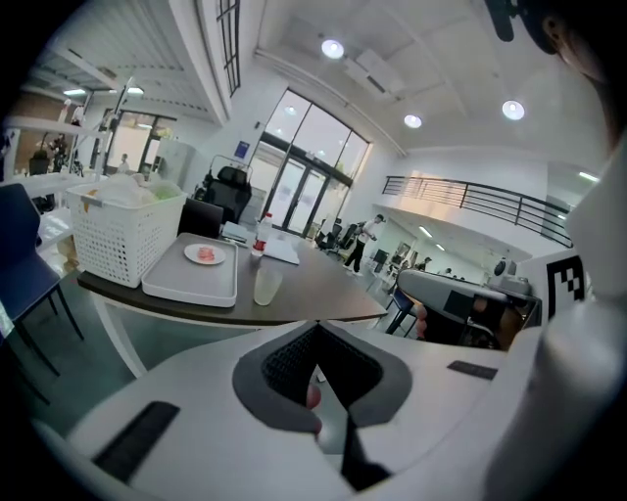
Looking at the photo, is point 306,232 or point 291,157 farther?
point 306,232

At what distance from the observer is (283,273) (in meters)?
0.68

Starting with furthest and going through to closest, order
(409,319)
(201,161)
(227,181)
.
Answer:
(201,161) → (409,319) → (227,181)

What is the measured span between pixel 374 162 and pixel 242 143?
4.35 metres

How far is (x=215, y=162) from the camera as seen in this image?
9.806ft

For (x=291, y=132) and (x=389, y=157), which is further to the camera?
(x=389, y=157)

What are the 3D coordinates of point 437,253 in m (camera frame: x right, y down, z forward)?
(4.059, 0.188, 4.150)

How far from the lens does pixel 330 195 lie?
491.7 cm

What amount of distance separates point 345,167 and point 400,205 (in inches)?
89.49

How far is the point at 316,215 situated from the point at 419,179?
3.65 metres

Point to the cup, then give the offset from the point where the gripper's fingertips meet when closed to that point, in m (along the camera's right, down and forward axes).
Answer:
(265, 286), offset (-0.155, 0.059, 0.308)

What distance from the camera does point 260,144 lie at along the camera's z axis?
3534mm

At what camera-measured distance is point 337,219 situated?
333.0 centimetres

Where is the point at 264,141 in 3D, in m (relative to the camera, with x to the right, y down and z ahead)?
(-1.464, -3.033, 3.539)

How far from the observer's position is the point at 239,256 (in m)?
0.64

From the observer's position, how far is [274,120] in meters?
3.38

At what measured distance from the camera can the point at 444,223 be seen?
3244 mm

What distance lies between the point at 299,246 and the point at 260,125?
13.129 feet
